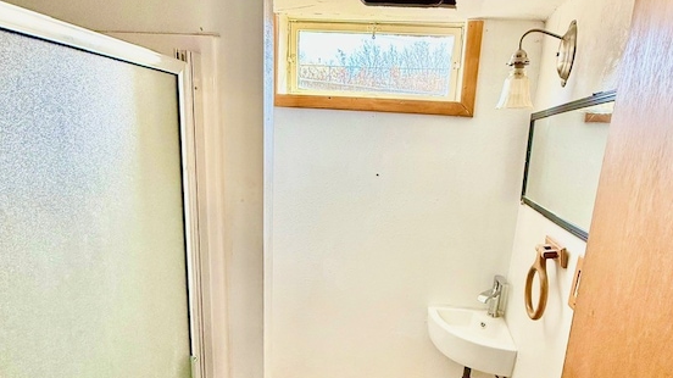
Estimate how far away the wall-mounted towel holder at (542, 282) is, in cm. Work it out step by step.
Edges: (564, 247), (529, 319)
Actual size ≈ 25.8 cm
Apparent size = sqrt((564 - 529)^2 + (319 - 247)^2) = 80 px
Focal length ≈ 410 px
Distance = focal length * actual size / apparent size = 410 * 25.8 / 80 = 132.2 cm
